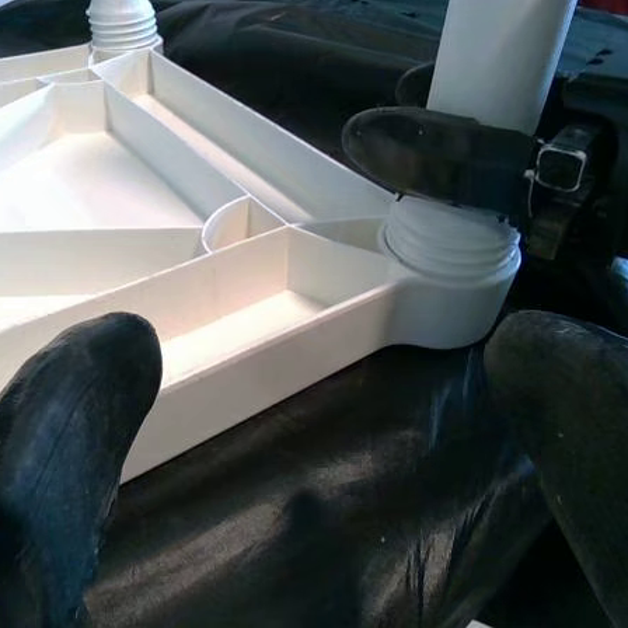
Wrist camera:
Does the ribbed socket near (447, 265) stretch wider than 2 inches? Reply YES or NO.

NO

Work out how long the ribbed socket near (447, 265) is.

approx. 1.8 inches

